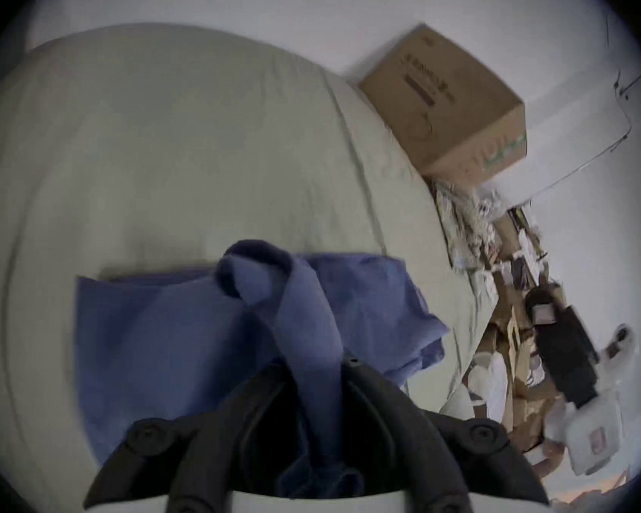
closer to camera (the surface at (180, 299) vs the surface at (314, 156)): surface at (180, 299)
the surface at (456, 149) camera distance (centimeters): 59.2
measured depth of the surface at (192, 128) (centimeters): 22.1
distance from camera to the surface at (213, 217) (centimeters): 19.9
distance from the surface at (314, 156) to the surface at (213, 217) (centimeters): 21.7
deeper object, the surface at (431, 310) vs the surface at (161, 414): surface at (431, 310)
